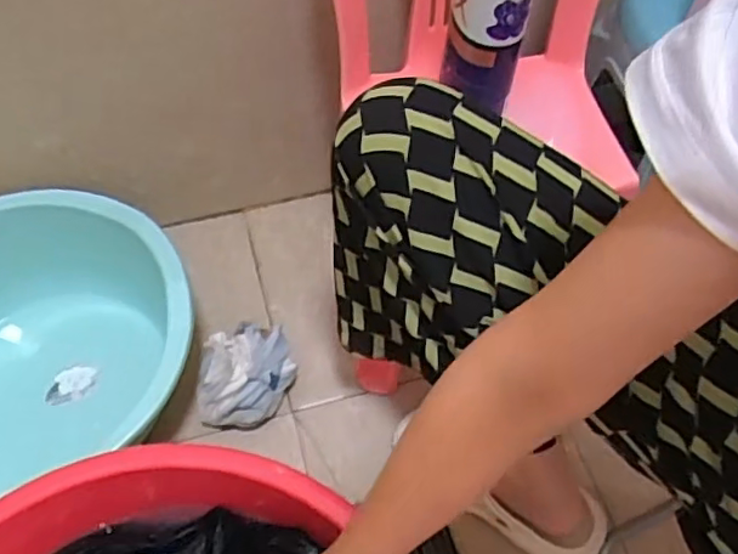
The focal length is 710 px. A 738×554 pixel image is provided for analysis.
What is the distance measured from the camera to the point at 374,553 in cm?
47.5

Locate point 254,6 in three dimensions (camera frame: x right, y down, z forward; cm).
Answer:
(-12.7, -30.0, 79.1)

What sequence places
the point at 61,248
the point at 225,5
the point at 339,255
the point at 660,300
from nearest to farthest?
the point at 660,300
the point at 339,255
the point at 225,5
the point at 61,248

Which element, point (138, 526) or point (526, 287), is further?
point (138, 526)

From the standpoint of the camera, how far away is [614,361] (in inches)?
14.53

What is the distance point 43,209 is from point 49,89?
0.454ft

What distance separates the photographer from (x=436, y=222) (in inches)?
19.91

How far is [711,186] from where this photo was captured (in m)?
0.290

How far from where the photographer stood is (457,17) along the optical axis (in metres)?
0.640

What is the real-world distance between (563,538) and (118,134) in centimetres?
68.6

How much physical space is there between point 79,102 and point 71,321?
0.272 meters

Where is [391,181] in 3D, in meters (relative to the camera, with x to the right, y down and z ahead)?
(0.016, -0.068, 0.506)

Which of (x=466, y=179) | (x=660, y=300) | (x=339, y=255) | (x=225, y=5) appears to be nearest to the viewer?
(x=660, y=300)

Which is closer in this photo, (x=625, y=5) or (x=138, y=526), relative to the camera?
(x=138, y=526)

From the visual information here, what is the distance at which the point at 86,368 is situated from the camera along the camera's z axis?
88.3 centimetres

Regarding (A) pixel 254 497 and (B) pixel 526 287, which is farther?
(A) pixel 254 497

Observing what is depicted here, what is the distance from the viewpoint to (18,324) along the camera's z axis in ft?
2.843

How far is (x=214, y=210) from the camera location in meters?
1.011

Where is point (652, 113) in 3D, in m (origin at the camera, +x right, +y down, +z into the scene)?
(0.121, -0.069, 0.301)

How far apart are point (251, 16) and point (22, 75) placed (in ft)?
0.833

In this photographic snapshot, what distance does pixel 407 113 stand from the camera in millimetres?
498

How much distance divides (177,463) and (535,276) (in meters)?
0.359

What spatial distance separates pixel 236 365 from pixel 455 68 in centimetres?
40.1
